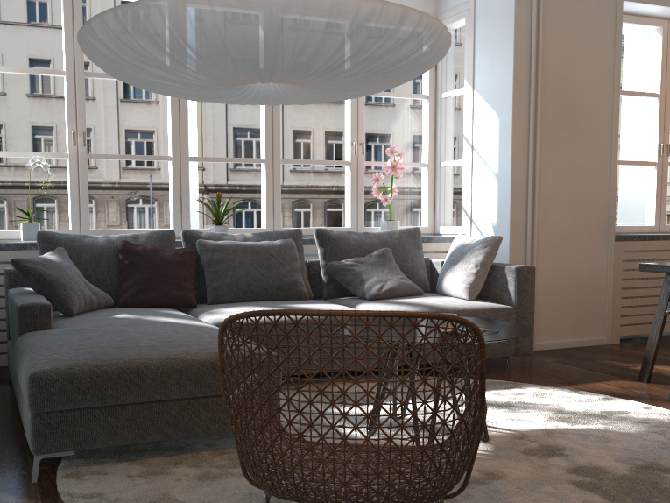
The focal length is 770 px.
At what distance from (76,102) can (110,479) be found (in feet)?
10.2

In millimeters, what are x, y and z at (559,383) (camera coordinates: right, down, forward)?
(1278, 754, 4443)

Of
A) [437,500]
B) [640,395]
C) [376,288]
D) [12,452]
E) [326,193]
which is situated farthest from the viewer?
[326,193]

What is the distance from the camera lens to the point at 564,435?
330 cm

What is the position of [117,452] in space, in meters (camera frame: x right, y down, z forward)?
(-0.87, 0.81, 3.04)

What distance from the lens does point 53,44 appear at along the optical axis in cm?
5699

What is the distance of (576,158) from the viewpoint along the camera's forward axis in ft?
18.6

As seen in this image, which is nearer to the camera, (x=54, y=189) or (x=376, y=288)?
(x=376, y=288)

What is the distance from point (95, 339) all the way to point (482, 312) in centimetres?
240

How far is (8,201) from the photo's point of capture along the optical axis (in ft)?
187

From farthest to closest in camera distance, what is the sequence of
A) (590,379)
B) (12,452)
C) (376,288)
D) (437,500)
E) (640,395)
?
(376,288), (590,379), (640,395), (12,452), (437,500)

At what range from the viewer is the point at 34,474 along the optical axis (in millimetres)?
2690

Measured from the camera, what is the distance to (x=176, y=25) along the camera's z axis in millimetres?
2543

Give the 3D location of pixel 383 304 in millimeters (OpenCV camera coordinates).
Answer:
(287, 319, 4640)

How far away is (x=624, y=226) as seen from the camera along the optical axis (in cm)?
620

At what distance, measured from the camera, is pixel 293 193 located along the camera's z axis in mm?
55208

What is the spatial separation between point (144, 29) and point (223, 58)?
0.28 m

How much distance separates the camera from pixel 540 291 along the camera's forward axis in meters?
5.58

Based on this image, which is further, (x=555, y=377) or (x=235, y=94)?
(x=555, y=377)

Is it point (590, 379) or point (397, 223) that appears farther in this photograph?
point (397, 223)

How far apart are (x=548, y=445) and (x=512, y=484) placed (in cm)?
54

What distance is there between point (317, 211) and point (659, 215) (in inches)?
1926

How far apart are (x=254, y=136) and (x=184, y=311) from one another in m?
51.7
